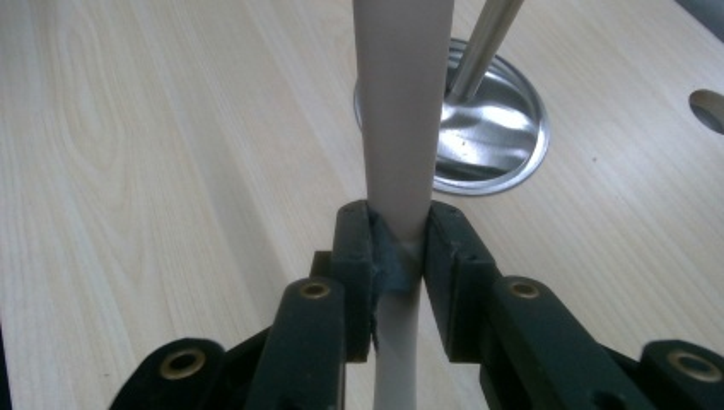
1. What's farther from the viewpoint: the pole at [480, 46] or the point at [434, 69]?
The pole at [480, 46] lies farther out.
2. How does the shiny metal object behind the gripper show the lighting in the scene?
It has bright highlights where it reflects the light.
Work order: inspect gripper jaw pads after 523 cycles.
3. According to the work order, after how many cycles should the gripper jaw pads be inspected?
523 cycles
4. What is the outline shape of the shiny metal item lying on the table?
Round
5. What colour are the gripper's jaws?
Black
6. Need depth of the spot at [402, 110] from the camera.
7.0 cm.
